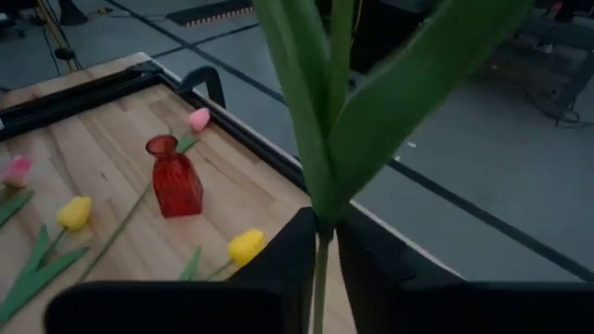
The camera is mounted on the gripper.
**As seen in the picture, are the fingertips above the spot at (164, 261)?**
Yes.

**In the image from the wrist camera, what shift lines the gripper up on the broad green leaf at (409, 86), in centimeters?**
1.8 centimeters right, 4.8 centimeters up.

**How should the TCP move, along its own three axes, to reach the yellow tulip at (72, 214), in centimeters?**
30.2 centimeters left, 13.4 centimeters down, 24.2 centimeters forward.

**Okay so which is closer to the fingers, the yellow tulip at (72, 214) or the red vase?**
The red vase.

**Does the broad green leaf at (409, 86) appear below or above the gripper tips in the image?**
Above.

